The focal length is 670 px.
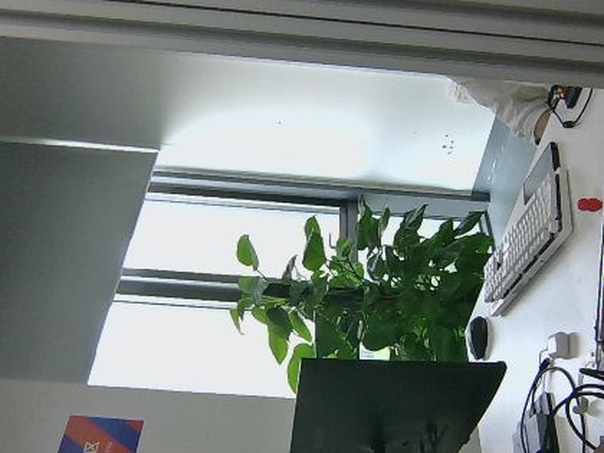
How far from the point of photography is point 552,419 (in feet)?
3.68

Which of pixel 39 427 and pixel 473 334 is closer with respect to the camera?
pixel 473 334

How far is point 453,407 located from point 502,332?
0.43 m

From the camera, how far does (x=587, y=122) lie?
43.33 inches

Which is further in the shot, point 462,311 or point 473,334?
point 462,311

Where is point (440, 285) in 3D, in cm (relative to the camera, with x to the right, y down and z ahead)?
(63.3, 26.9, 302.0)

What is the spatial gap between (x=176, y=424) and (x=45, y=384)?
0.59 m

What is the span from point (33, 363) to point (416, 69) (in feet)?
9.62

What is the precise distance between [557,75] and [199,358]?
2991 millimetres

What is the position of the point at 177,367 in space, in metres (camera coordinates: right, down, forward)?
(-0.589, 0.670, 3.193)

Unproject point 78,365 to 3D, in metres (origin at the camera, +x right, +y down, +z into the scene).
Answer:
(-0.985, 0.617, 2.989)

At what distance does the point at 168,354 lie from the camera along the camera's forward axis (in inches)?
127.61

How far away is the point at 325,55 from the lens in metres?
0.42

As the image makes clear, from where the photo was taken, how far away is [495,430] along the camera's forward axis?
4.754ft

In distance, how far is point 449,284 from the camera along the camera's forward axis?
298.7 cm

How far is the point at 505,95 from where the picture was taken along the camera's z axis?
5.257ft

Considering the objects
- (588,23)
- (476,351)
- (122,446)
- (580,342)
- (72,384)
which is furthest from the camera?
(72,384)

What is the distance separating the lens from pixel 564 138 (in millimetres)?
1196

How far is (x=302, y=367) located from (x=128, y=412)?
197.4 centimetres

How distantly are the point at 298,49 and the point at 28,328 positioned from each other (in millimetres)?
3031

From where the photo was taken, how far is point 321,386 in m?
1.04

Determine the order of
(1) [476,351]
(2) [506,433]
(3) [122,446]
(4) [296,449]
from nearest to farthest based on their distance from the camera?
1. (4) [296,449]
2. (2) [506,433]
3. (1) [476,351]
4. (3) [122,446]

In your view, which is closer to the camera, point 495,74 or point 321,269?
point 495,74
